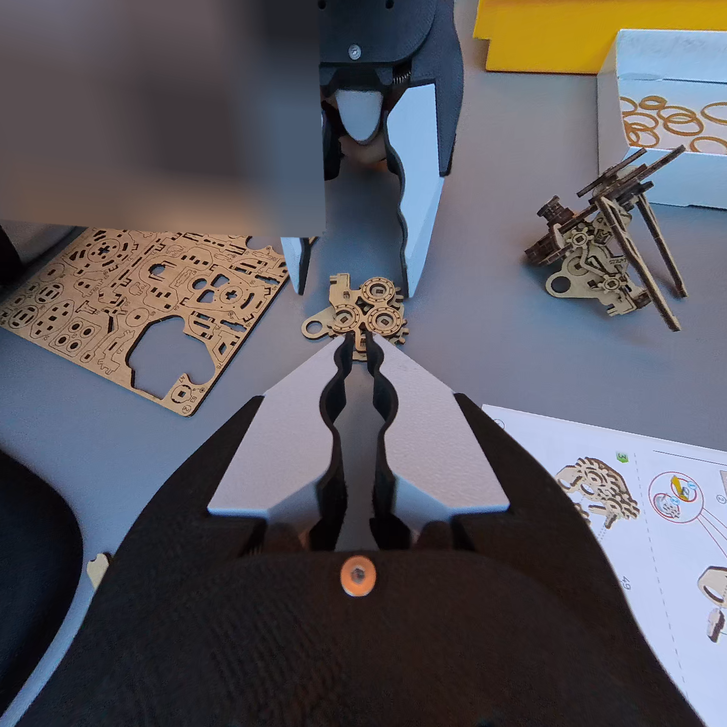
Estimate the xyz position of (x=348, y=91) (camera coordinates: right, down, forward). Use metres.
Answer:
(-0.009, -0.151, 0.169)

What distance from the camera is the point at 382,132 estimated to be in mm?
193

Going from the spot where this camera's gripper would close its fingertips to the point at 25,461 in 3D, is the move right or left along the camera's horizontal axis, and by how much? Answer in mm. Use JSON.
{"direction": "left", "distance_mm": 181}

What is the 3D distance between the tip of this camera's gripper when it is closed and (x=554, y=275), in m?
0.13

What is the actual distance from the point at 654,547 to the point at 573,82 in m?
0.40

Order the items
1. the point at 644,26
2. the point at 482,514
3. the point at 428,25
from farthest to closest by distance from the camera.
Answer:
1. the point at 644,26
2. the point at 428,25
3. the point at 482,514

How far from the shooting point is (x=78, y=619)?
0.431ft

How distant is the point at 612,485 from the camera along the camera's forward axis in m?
0.14

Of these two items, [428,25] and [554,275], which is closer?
[428,25]

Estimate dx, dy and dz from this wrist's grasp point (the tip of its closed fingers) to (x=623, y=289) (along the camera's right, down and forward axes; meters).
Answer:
(0.141, -0.027, 0.011)

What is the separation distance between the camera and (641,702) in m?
0.04

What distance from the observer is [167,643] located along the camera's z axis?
43 millimetres

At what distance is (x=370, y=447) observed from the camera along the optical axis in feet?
0.51

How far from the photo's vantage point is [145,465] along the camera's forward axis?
15.9 centimetres

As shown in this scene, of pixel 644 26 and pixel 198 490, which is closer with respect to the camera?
pixel 198 490

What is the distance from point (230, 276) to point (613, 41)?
40.4cm

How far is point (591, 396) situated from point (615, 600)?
0.14 meters

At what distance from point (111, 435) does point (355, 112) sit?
229 millimetres

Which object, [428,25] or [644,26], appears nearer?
[428,25]

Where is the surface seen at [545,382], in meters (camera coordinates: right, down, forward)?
(0.099, 0.010, 0.165)

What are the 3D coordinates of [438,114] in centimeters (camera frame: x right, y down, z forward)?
(3.7, -12.4, 15.2)

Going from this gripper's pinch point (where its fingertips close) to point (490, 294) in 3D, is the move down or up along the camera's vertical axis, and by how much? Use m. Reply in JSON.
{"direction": "up", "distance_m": 0.031}

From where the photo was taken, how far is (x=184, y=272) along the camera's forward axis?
21.7cm

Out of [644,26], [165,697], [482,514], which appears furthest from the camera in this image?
[644,26]

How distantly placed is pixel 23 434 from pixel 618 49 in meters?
0.55

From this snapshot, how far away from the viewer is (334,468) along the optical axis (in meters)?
0.07

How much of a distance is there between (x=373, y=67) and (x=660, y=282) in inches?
8.12
